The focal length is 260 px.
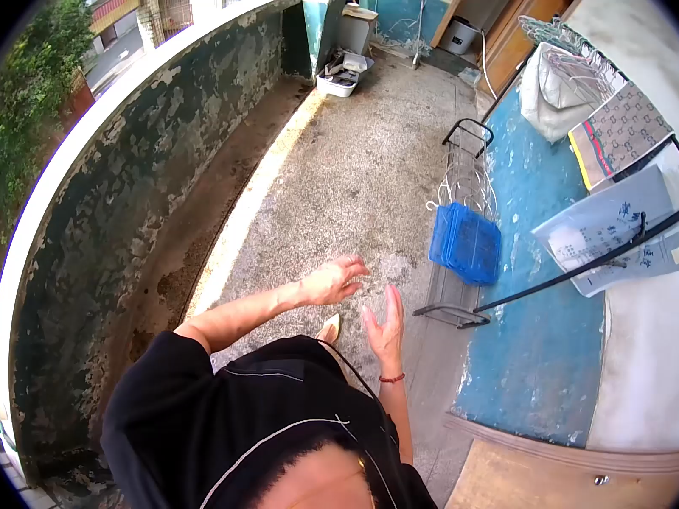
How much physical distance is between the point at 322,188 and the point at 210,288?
2.997 feet

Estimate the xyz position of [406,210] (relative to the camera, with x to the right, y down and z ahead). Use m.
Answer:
(0.446, -0.294, 1.687)

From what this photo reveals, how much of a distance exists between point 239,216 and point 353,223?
70.1cm

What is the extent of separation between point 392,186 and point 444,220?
0.546 metres

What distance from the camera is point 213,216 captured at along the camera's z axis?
1.473m

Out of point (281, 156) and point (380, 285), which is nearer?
point (380, 285)

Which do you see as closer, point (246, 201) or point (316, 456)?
point (316, 456)

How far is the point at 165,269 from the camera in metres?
1.306

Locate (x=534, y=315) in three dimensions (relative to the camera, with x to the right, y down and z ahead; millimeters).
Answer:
(893, 275, 927)

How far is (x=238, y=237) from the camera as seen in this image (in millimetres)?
1445

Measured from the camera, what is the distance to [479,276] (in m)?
1.312

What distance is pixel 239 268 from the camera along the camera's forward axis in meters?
1.411

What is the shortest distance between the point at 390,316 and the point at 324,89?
217.8cm

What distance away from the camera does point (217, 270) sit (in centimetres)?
138.2

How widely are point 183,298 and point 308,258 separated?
780 mm

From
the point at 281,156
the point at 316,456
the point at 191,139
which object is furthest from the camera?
the point at 281,156

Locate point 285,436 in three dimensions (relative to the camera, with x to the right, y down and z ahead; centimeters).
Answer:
(-4.6, 15.1, 17.6)

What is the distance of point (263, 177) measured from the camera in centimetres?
160.3

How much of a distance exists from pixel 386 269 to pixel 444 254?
370 millimetres

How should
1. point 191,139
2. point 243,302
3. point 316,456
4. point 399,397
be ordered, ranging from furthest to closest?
point 191,139, point 399,397, point 243,302, point 316,456

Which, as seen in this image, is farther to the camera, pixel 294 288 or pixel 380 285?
pixel 380 285

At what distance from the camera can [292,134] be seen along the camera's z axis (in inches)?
69.35

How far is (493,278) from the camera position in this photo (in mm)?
1337
